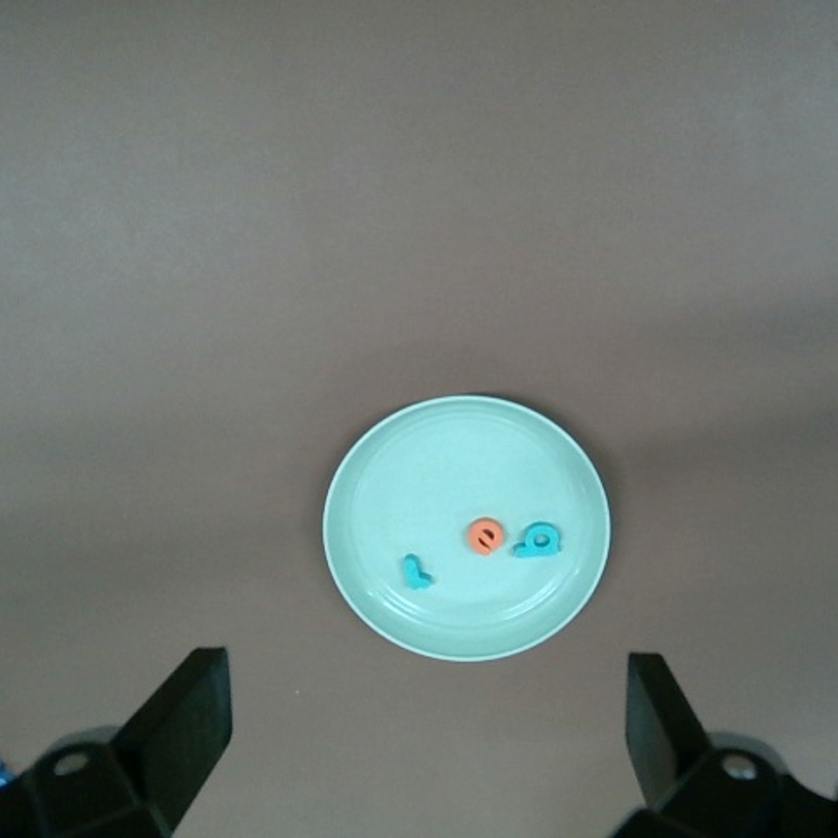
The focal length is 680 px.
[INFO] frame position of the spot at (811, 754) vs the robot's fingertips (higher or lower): lower
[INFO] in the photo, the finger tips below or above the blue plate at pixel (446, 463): below
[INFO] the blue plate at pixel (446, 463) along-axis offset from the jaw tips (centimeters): 31.0
